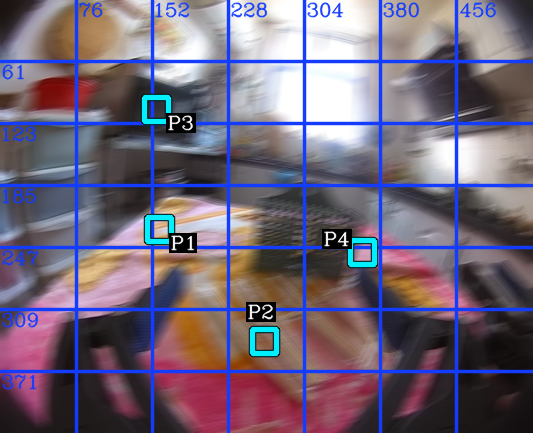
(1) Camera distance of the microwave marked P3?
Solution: 28.2 in from the camera.
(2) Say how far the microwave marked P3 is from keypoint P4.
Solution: About 36.9 in, straight-line.
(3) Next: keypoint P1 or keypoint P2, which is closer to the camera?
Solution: Closer: keypoint P2
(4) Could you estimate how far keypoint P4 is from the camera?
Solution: The depth is 19.6 in.
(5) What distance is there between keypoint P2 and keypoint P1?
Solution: Approximately 14.5 in.
